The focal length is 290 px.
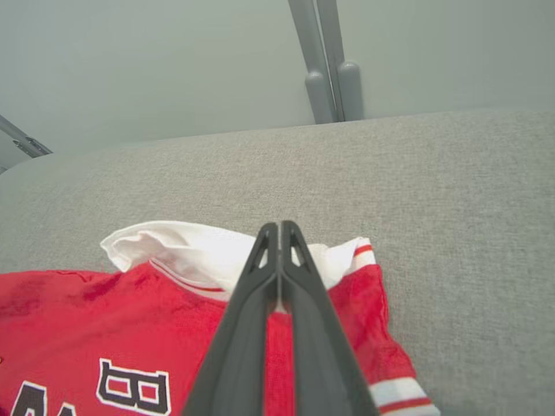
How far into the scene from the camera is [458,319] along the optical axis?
159 millimetres

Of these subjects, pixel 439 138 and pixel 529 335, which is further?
pixel 439 138

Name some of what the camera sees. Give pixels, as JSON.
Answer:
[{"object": "garment", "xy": [129, 312]}]

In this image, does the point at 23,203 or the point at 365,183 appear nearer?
the point at 365,183

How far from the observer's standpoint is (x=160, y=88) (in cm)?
62.3

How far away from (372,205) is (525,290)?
10.0cm

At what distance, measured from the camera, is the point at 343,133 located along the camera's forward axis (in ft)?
0.897

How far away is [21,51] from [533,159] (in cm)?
90.8

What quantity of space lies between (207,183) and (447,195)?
0.678 ft

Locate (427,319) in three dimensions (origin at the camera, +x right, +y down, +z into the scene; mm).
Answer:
(85, 63, 163)

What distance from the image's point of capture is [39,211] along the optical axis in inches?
13.98

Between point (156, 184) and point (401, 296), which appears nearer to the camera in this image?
point (401, 296)

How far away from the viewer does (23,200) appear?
0.390m

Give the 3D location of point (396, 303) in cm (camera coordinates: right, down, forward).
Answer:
(7.1, 5.7, 17.2)

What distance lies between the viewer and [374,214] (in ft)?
0.692

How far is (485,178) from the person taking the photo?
0.203m

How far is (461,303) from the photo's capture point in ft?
0.537

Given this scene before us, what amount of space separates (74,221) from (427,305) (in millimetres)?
355
